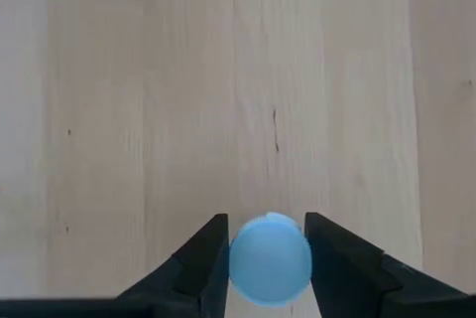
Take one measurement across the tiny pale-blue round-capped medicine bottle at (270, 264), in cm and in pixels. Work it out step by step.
Actual size ≈ 2.8 cm
Edges: (270, 212), (270, 306)
Apparent size = 306 - 212 = 94 px
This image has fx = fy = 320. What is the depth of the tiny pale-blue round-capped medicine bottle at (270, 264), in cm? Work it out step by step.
Distance from the camera = focal length · actual size / apparent size = 320 · 2.8 / 94 = 9.5 cm
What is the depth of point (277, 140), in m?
0.162
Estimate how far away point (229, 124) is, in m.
0.161
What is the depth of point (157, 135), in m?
0.159
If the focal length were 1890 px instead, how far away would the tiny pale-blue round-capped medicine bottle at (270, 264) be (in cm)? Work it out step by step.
Distance from the camera = focal length · actual size / apparent size = 1890 · 2.8 / 94 = 56.3 cm
